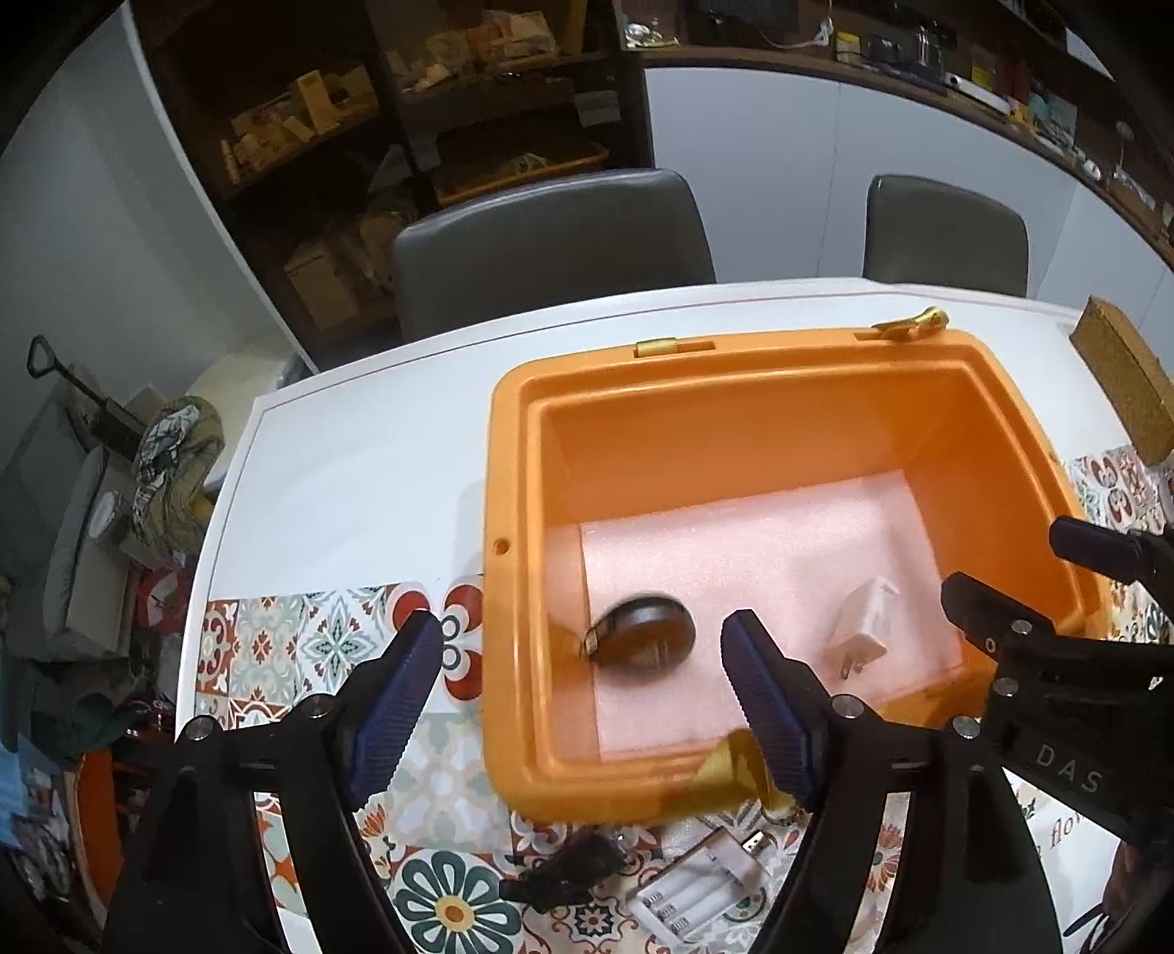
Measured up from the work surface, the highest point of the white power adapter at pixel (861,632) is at 58 millimeters.
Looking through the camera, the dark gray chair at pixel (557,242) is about 456 millimeters away.
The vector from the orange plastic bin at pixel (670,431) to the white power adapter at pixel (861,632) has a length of 153 millimeters.
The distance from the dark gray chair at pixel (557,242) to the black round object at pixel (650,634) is 434 millimeters.
